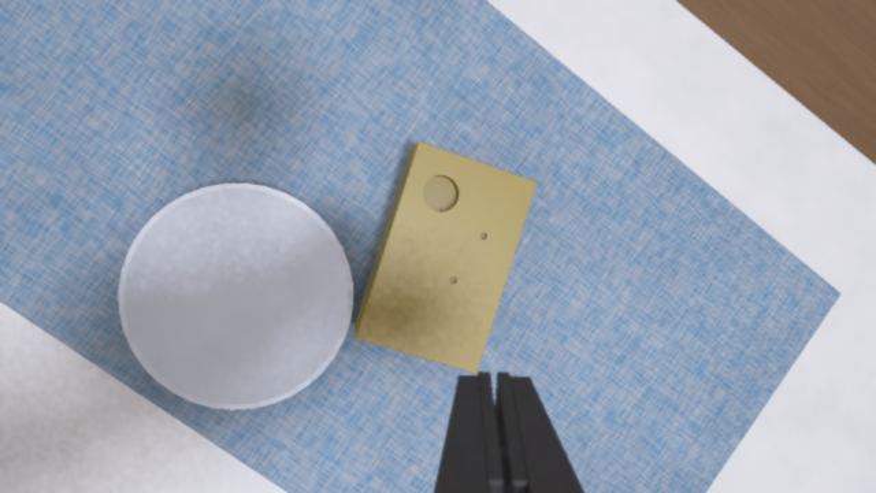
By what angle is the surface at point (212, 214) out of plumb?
53°.

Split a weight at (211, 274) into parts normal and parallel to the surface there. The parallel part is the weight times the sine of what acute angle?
0°.

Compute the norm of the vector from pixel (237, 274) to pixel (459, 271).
13.5 cm.

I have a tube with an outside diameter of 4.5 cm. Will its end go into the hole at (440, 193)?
No.

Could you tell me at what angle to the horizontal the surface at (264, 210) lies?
39°.

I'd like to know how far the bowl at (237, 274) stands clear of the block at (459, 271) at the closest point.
0.5 cm.

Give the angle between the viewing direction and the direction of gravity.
9°.

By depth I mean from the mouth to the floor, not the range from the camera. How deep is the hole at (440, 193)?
1.0 cm.

